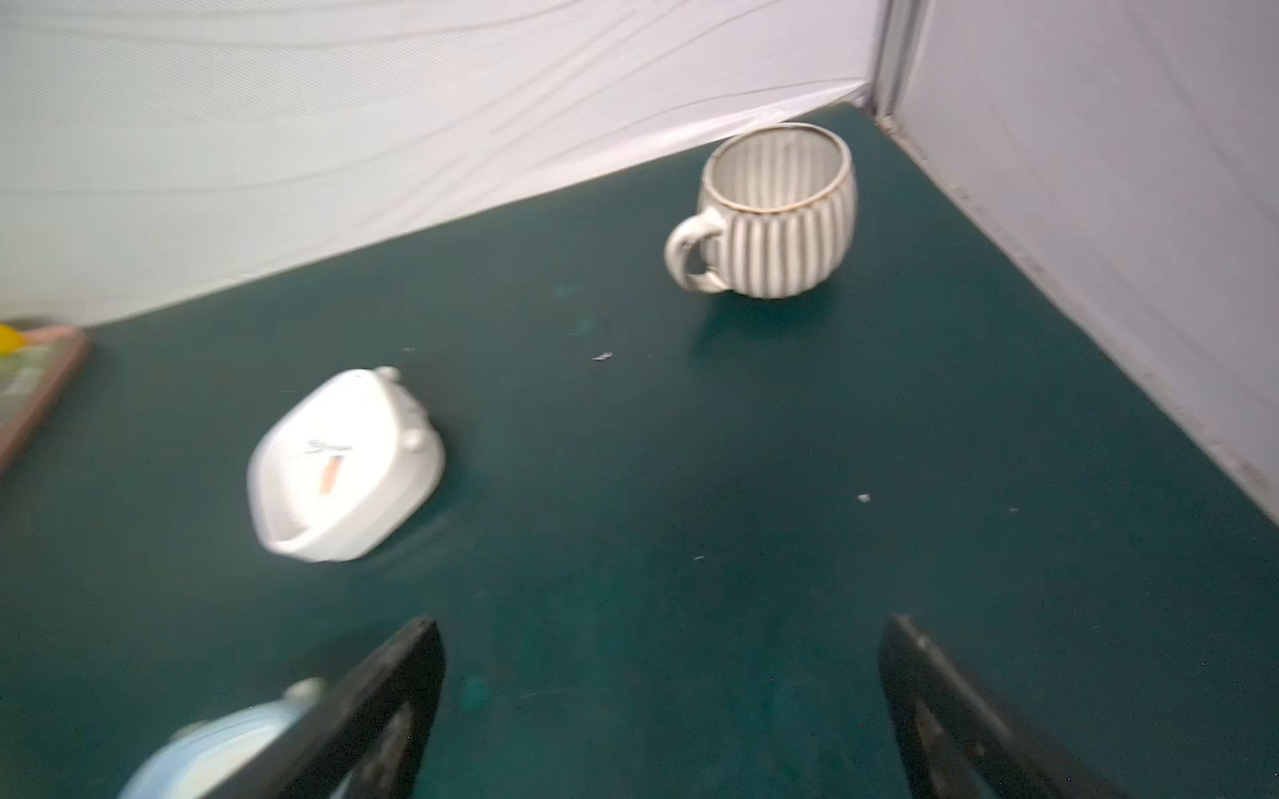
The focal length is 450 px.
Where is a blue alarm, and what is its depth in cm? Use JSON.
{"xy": [208, 754], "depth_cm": 19.6}
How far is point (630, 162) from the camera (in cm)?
46.9
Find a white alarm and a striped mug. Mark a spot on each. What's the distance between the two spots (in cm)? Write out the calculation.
White alarm: pixel (343, 465), depth ≈ 27.4 cm
Striped mug: pixel (775, 214), depth ≈ 27.4 cm
Difference across the image ≈ 30.0 cm
Depth difference = 27.4 - 27.4 = 0.0 cm
Total distance = sqrt(difference across the image^2 + depth difference^2) = sqrt(30.0^2 + 0.0^2) = 30.0 cm
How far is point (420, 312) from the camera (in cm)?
40.0
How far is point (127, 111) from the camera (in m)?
0.37
